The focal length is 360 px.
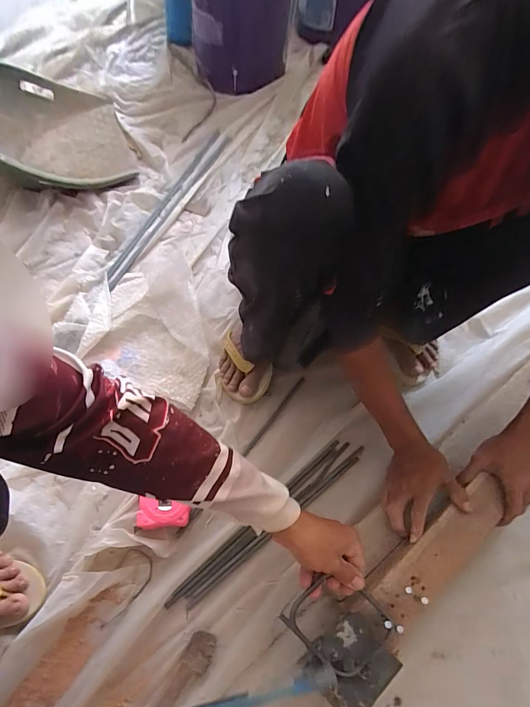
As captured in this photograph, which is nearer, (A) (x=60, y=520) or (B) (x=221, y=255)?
(A) (x=60, y=520)

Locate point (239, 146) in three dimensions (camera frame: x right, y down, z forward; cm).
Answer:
(-9.3, -51.2, 112.9)

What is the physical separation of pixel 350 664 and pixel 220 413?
0.429 m

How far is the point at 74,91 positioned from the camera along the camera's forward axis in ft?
3.839

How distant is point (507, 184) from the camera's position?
46.5cm

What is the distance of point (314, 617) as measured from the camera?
0.481m

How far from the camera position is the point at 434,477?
54.0 cm

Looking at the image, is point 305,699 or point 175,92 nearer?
point 305,699

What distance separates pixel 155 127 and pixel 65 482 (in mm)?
991

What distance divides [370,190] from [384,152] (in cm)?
4.3

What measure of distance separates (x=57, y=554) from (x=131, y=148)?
1.039 meters

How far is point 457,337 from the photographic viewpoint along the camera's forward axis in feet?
2.692

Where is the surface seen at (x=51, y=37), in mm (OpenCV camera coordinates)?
(-708, -957, 1333)

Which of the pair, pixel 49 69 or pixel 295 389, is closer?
pixel 295 389

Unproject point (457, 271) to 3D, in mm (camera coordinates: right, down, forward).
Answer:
(259, -95, 606)

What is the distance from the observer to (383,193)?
48.6cm

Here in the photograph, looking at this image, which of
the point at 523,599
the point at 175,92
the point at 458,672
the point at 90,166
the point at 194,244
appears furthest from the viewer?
the point at 175,92

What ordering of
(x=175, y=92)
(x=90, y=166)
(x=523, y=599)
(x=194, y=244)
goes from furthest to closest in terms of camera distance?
(x=175, y=92), (x=90, y=166), (x=194, y=244), (x=523, y=599)

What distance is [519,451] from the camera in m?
0.547

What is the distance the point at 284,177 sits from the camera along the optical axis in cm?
38.0

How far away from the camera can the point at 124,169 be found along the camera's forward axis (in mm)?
1023

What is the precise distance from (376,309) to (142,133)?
0.849m

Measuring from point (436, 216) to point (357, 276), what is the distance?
0.125 m
